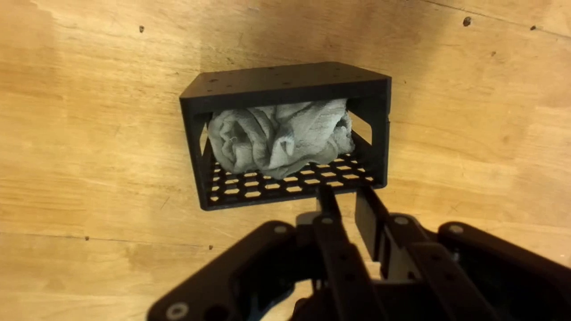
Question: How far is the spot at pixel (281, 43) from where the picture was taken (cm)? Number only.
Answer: 31.8

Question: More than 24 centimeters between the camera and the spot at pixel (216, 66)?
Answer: Yes

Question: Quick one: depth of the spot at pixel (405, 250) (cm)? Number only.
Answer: 10.7

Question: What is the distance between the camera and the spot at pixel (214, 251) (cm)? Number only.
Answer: 39.2

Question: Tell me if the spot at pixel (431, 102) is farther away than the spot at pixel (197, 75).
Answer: Yes

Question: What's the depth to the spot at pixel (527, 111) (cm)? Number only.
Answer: 38.4

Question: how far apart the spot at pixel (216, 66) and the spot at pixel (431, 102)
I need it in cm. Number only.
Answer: 23.4

